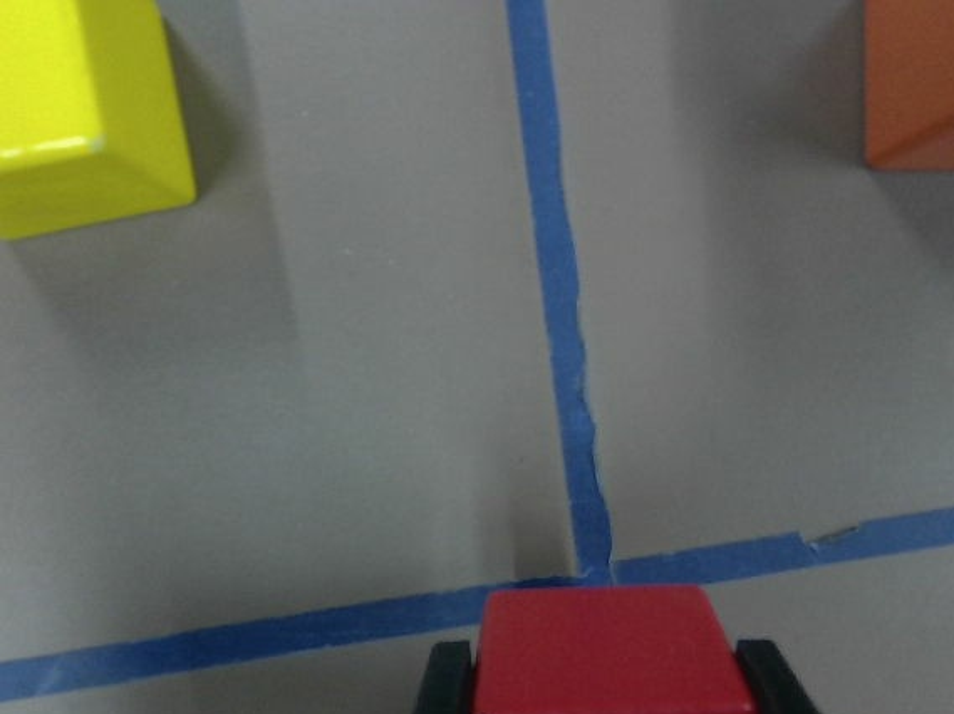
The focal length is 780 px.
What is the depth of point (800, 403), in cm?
20.3
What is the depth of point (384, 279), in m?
0.196
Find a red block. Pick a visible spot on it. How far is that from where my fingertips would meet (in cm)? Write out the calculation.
Where the fingertips would meet: at (601, 684), depth ≈ 16.0 cm
Red block: at (607, 686), depth ≈ 13.8 cm
Ahead = object depth − fingertip depth = 13.8 − 16.0 = -2.2 cm
Right of the fingertips ≈ -0.1 cm
Down from the fingertips ≈ -0.8 cm
Distance = √(ahead² + right² + down²) = √((-2.2)² + (-0.1)² + (-0.8)²) = 2.3 cm
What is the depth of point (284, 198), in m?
0.192
